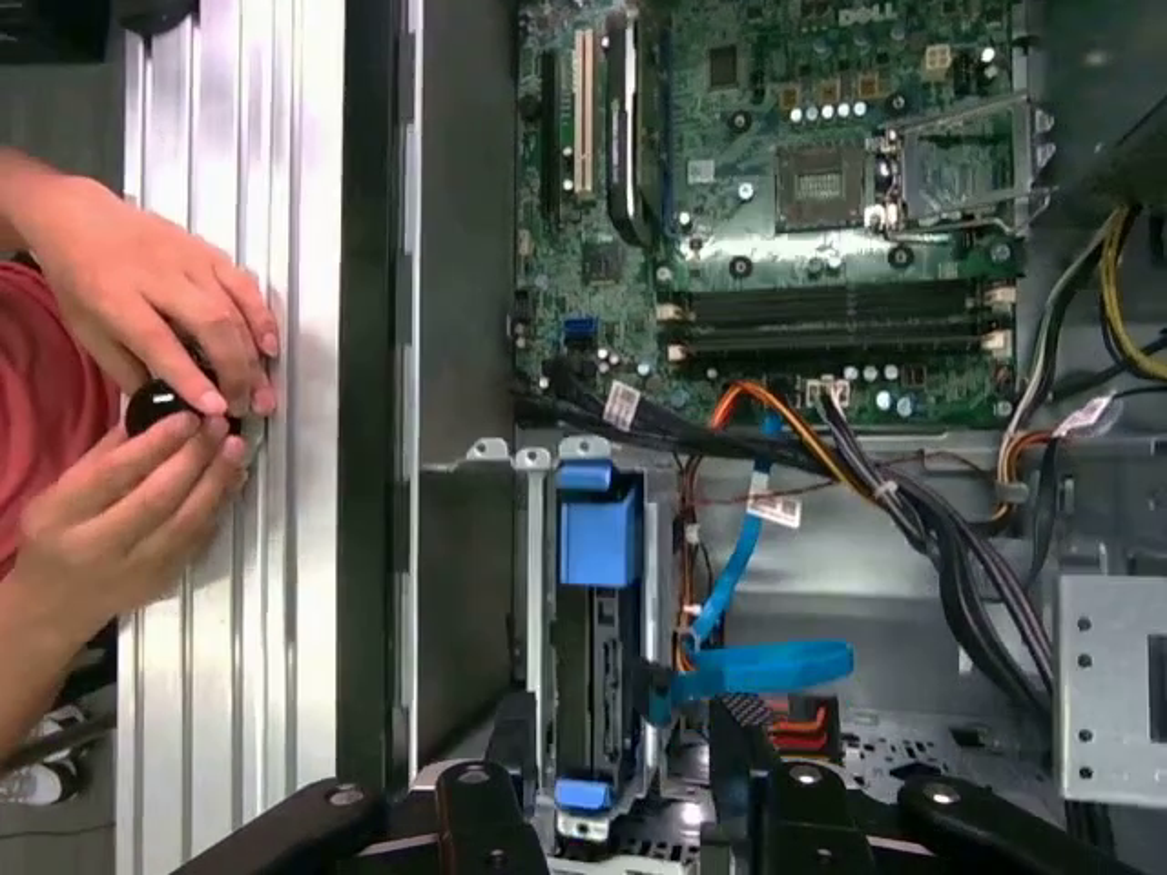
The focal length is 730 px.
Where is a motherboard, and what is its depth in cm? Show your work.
Location: (775, 192)
Edges: (518, 203), (1028, 217)
Size in the image = √((1028 − 518)² + (217 − 203)²) = 510 px
Real size ≈ 25.0 cm
Distance from the camera = focal length × real size ÷ size in the image = 730 × 25.0 ÷ 510 = 35.8 cm
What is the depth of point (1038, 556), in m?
0.264
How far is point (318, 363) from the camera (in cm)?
45.2
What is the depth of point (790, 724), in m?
0.230
